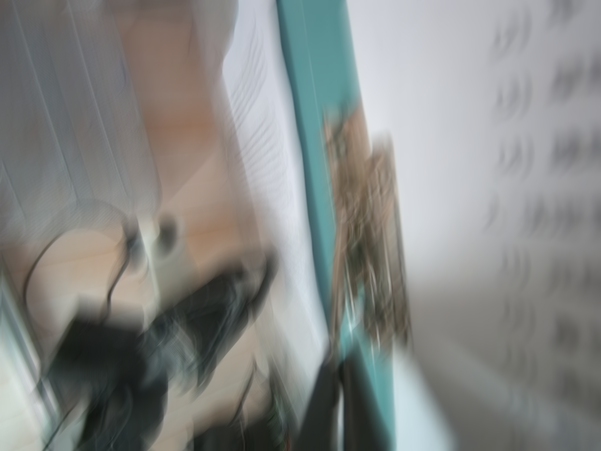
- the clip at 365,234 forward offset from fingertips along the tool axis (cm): 1.8
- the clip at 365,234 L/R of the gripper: right
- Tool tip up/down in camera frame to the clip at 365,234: up
